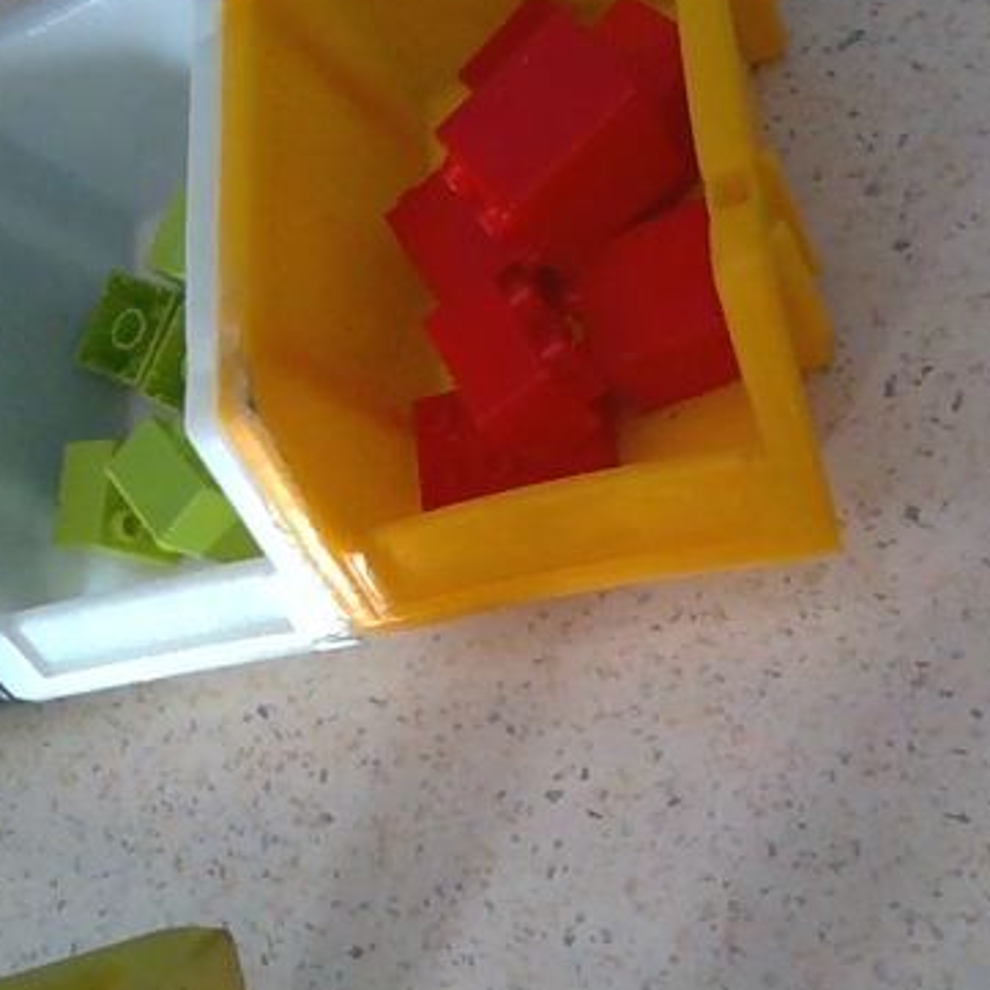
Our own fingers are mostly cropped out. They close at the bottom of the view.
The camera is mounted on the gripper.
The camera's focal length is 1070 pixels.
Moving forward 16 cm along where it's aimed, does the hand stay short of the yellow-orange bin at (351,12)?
yes

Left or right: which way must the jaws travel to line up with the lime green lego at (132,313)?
Left, I think.

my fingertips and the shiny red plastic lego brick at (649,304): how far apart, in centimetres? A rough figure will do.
That's about 18 cm.

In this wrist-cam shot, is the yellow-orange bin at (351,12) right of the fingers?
no

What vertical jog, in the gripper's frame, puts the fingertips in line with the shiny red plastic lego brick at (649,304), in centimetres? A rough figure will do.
You'd move 2 cm up.

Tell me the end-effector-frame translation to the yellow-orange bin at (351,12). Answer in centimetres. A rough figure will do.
It's 7 cm left, 8 cm up and 25 cm forward in the gripper's frame.

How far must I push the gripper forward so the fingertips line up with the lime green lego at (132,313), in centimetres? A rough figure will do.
26 cm in the pointing direction.

